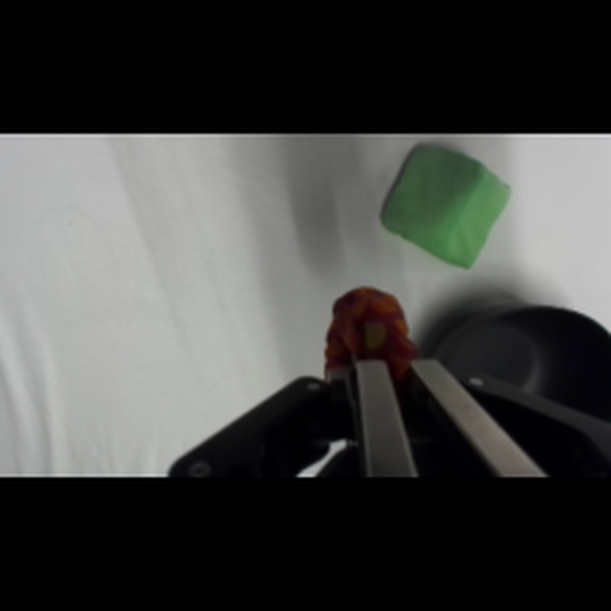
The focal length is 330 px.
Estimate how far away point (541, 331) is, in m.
0.33
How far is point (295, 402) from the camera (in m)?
0.10
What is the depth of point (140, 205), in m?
0.32
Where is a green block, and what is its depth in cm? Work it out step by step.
Location: (443, 203)
Edges: (399, 179), (491, 226)
Size in pixels = sqrt((491 - 399)^2 + (226 - 179)^2) = 103 px
Actual size: about 9.3 cm
Depth = focal length * actual size / size in pixels = 330 * 9.3 / 103 = 29.8 cm
